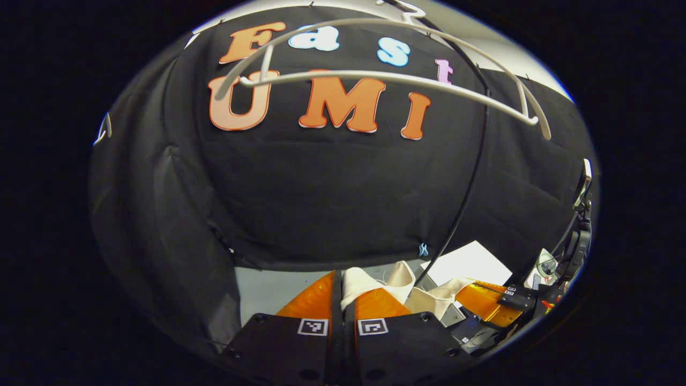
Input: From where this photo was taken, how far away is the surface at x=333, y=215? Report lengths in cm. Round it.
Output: From where the picture was taken, the surface at x=333, y=215 is about 84 centimeters away.
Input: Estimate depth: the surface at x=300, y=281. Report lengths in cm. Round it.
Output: The z-distance from the camera to the surface at x=300, y=281 is 110 centimeters.
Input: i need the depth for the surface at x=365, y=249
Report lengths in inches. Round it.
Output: Measured from the camera, the surface at x=365, y=249 is 40 inches away.
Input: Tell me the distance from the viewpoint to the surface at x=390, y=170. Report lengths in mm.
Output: The camera sees the surface at x=390, y=170 at a depth of 744 millimeters.
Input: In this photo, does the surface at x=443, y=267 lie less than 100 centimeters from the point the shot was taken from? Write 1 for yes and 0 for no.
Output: 1
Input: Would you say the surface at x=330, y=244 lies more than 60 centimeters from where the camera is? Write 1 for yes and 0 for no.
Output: 1
